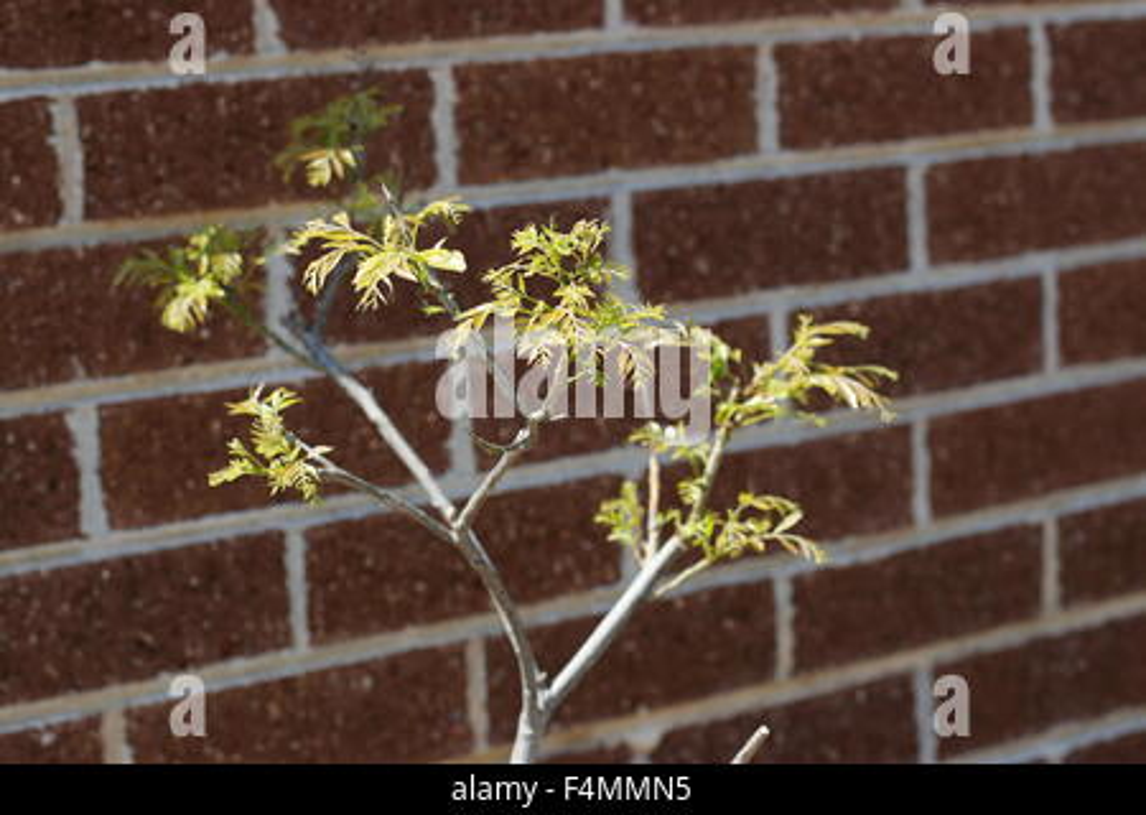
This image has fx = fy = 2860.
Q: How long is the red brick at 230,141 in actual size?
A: 0.19 meters or so.
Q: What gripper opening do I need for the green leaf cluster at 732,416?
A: The green leaf cluster at 732,416: about 0.12 meters.
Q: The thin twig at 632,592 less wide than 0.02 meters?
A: yep
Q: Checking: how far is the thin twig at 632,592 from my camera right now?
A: Somewhere near 1.38 meters.
